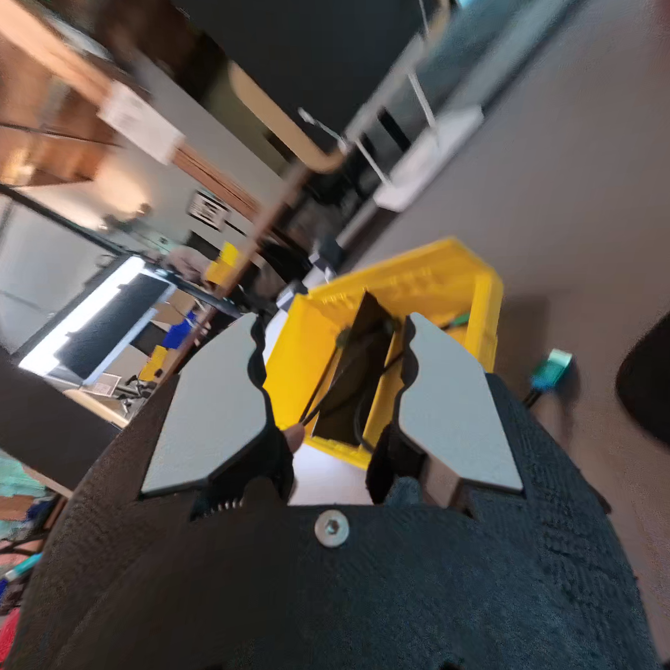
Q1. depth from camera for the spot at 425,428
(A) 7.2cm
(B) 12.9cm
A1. (A)

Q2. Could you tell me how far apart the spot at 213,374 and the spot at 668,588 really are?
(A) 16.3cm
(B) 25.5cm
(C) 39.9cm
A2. (B)

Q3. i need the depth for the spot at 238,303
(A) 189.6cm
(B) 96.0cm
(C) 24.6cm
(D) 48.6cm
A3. (A)

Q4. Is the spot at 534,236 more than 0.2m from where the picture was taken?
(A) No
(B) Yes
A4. (B)

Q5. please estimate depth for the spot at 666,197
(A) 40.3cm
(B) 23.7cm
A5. (B)

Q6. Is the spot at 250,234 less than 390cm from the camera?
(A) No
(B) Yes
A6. (B)

